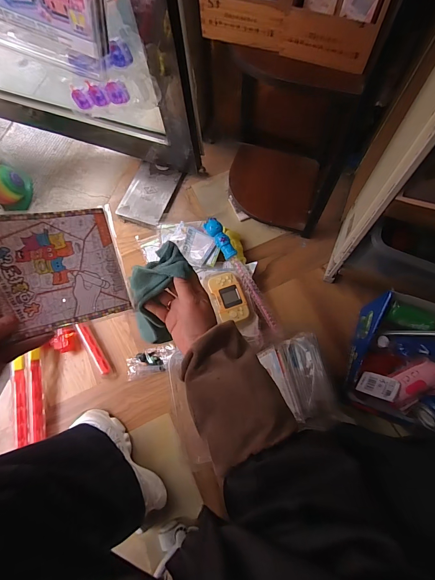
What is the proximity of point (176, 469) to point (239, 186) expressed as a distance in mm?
730

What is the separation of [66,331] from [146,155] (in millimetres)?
548

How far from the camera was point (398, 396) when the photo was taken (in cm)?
56.4

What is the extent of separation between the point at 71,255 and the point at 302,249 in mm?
593

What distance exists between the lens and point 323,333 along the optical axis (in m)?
0.72

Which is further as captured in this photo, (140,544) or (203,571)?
(140,544)

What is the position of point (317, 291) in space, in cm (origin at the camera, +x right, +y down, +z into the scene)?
(25.6, 0.5, 74.7)

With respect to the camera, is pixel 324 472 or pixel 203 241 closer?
pixel 324 472

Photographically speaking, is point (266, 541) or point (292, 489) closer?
point (266, 541)

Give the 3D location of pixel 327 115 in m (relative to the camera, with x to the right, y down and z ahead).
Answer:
(0.289, -0.457, 0.784)

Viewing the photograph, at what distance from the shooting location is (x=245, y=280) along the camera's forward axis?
723mm

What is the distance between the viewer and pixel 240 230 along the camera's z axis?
82.9 cm

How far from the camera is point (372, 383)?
1.937 feet

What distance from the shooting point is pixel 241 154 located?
0.88 meters

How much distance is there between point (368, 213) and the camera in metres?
0.50

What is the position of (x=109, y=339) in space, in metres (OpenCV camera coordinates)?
(-0.270, 0.125, 0.753)

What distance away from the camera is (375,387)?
580mm

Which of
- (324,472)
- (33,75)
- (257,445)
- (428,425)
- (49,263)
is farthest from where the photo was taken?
(33,75)

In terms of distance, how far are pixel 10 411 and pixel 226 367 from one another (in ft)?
2.09

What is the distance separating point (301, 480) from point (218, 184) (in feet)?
2.60

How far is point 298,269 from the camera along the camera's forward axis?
0.78m

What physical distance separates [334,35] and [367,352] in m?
0.55

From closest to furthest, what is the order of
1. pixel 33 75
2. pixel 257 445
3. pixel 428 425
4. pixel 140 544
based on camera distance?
pixel 257 445
pixel 428 425
pixel 140 544
pixel 33 75
